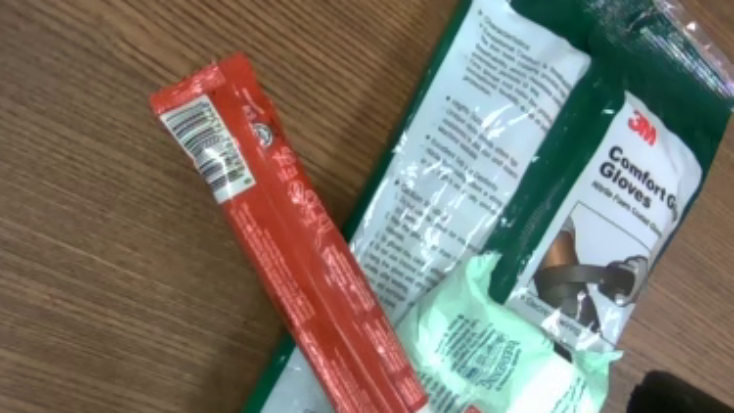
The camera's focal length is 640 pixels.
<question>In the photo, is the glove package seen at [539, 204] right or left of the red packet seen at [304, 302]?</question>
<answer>right</answer>
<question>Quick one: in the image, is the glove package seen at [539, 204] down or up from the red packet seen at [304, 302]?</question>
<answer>up</answer>
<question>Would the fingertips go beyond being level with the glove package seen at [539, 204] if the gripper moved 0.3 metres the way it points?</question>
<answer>yes</answer>
